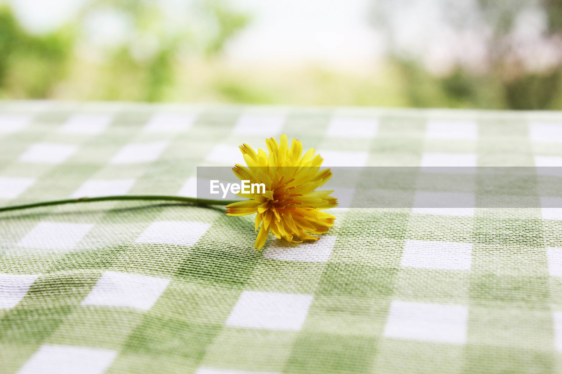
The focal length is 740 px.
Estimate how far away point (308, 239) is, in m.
0.22
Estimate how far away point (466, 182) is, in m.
0.25
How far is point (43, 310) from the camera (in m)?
0.20
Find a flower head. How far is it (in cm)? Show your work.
Pixel: (285, 192)
Opposite edges: (246, 144), (311, 239)
Apparent size = √((311 − 246)² + (239 − 144)²) = 115 px
Physical size ≈ 3.3 cm
Distance from the camera = focal length × physical size / apparent size = 740 × 3.3 / 115 = 21.2 cm
